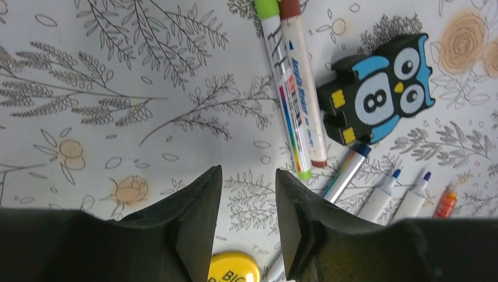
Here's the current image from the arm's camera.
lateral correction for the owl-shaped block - Right by 8 centimeters.
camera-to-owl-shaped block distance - 15 centimeters.
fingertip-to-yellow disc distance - 8 centimeters.
